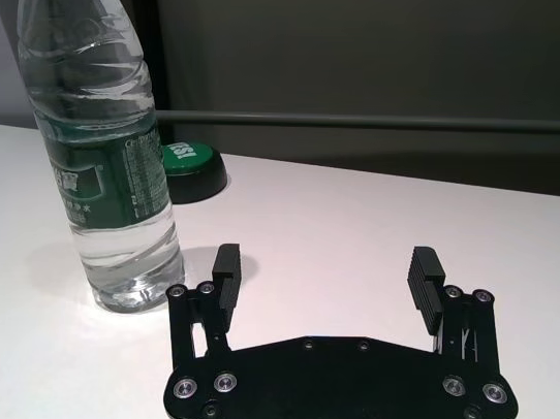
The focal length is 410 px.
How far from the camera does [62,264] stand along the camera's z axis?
319mm

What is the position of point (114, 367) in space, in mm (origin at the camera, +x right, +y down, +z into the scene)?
(-94, 90, 235)

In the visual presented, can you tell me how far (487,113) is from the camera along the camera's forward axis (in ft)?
2.688

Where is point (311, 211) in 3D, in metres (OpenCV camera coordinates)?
(0.029, 0.001, 0.372)

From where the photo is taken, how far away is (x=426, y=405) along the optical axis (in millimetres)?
95

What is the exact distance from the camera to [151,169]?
9.42 inches

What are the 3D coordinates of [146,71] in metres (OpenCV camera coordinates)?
(-0.073, -0.076, 0.226)

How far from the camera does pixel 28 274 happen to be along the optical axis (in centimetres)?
31.1

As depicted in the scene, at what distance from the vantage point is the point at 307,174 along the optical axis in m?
0.434

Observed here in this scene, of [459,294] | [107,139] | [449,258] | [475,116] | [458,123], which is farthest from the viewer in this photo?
[475,116]

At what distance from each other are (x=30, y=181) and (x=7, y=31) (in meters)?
0.245

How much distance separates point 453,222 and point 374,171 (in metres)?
0.619

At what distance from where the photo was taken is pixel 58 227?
0.364 metres

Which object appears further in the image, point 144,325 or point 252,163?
point 252,163

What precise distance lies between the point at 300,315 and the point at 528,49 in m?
0.759

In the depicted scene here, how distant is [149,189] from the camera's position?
0.791 ft

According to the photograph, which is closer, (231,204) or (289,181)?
(231,204)

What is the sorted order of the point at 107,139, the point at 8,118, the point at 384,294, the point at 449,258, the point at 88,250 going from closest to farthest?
1. the point at 107,139
2. the point at 88,250
3. the point at 384,294
4. the point at 449,258
5. the point at 8,118

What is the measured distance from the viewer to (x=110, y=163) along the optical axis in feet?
0.725

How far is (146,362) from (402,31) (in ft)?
2.471

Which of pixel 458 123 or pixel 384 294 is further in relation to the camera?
pixel 458 123

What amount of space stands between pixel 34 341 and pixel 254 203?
202mm

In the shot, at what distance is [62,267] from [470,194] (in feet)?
1.189
